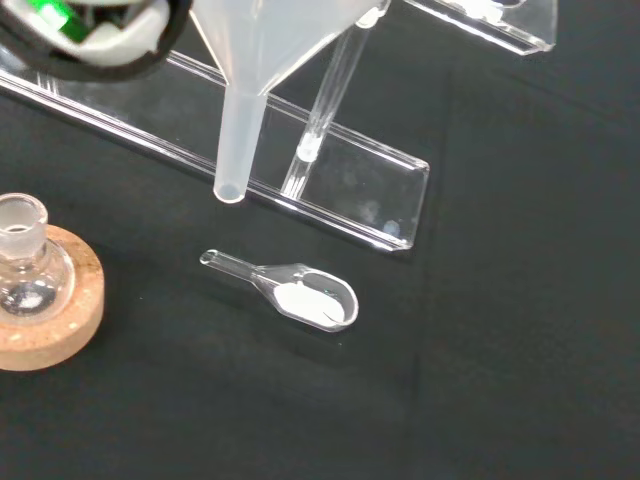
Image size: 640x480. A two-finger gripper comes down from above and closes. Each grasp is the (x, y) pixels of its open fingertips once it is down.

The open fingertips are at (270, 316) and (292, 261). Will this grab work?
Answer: Yes

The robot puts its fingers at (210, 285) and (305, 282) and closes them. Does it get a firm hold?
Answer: No

